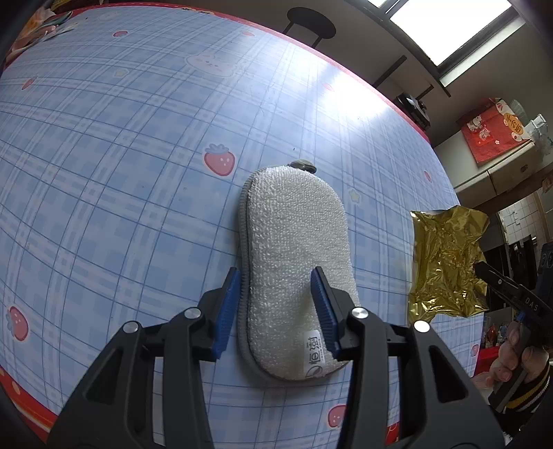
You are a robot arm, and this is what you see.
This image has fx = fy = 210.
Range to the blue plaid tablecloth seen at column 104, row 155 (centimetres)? ~11.1 centimetres
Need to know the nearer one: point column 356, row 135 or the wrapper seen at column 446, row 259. the wrapper seen at column 446, row 259
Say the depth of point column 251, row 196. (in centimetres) ~13.6 centimetres
